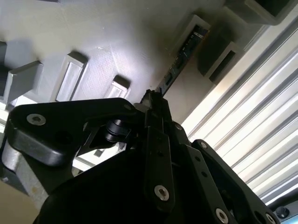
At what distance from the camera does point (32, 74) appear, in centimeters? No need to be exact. 18 centimeters.
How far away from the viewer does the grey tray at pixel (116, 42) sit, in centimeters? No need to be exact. It's 17 centimeters away.
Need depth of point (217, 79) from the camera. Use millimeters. Estimated at 162 millimeters.
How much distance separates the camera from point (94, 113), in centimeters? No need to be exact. It's roughly 9 centimeters from the lens.
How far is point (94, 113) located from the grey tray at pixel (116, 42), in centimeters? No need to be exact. The distance is about 10 centimeters.
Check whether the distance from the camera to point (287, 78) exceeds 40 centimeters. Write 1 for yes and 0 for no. 0
